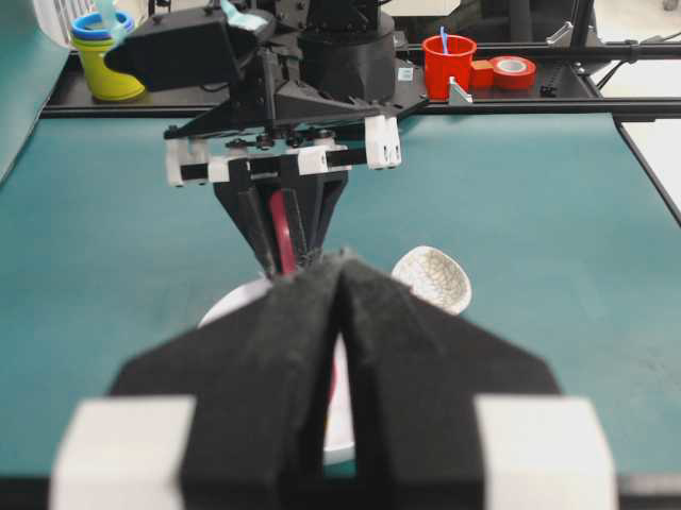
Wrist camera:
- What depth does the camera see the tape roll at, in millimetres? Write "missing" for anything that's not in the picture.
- I'd estimate 936mm.
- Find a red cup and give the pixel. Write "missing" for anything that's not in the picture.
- [448, 62]
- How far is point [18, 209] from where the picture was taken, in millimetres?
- About 689mm from the camera.
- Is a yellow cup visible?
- Yes
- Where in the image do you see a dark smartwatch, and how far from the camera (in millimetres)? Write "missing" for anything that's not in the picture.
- missing
